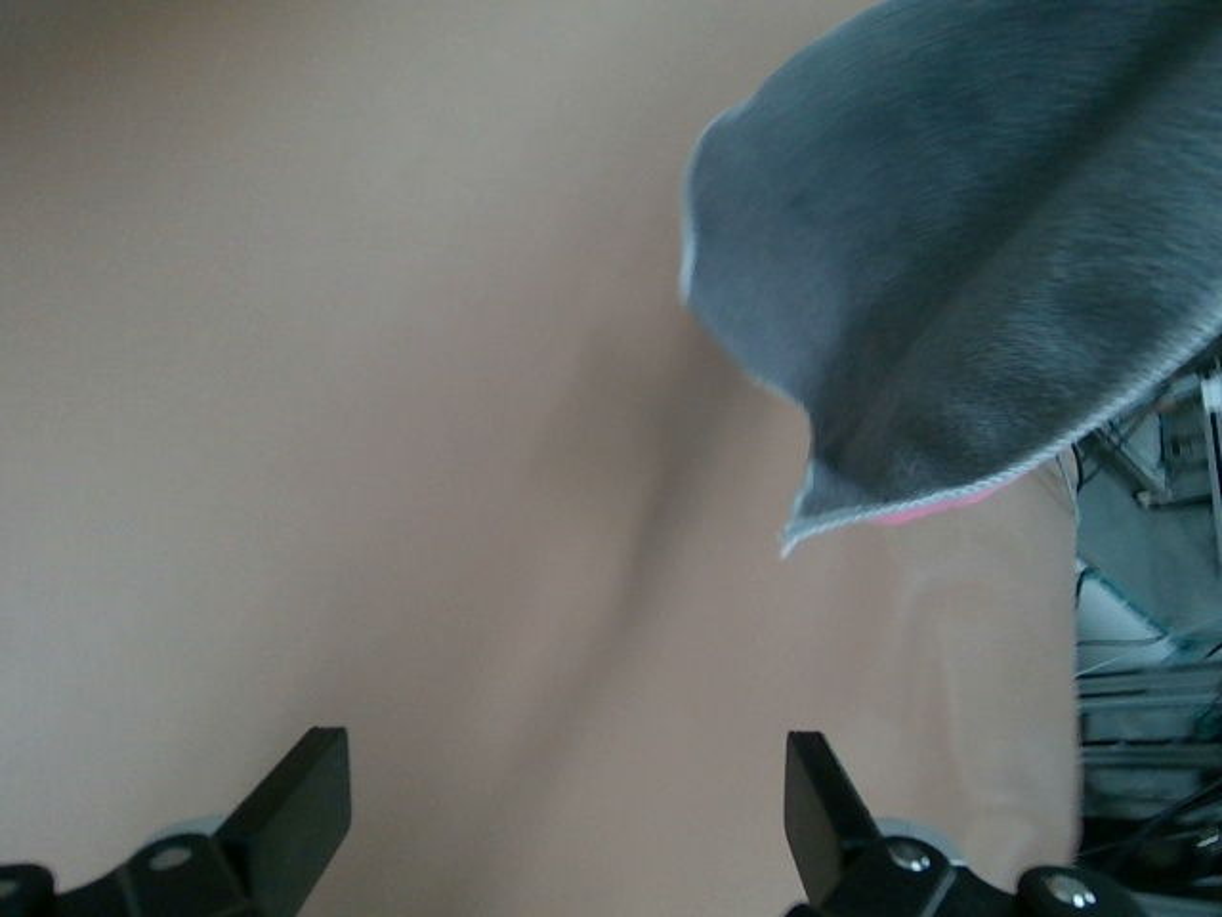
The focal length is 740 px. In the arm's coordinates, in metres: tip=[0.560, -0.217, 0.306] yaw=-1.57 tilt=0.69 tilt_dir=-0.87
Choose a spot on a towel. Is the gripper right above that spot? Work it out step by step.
Towel: at (976, 285)
Going straight down, the gripper lands at: (308, 737)
Gap right in the image ~ 0.172 m
Gap up in the image ~ 0.164 m
Image right, in the arm's axes = (cos(yaw), sin(yaw)) = (cos(-1.57), sin(-1.57)) = (0.001, -1.000)
Image up, in the arm's axes = (-sin(yaw), cos(yaw)) = (1.000, 0.001)
Move = gap right * image right + gap up * image up = 0.172 * (0.001, -1.000) + 0.164 * (1.000, 0.001) = (0.164, -0.172) m
Goal = tip + move = (0.560, -0.217) + (0.164, -0.172) = (0.724, -0.389) m
Length of the move = sqrt(0.164**2 + (-0.172)**2) = 0.238 m
Lined up (within 0.02 m)? 0.238 >= 0.02, so no
